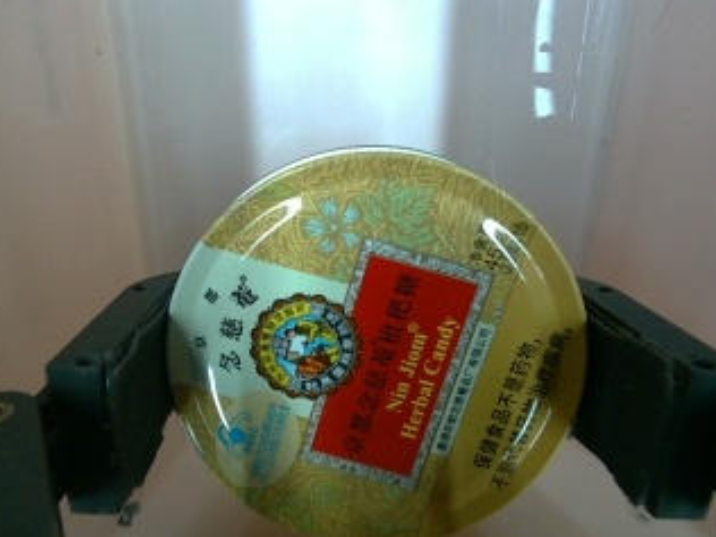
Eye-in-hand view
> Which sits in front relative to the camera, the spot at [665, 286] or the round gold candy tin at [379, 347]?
round gold candy tin at [379, 347]
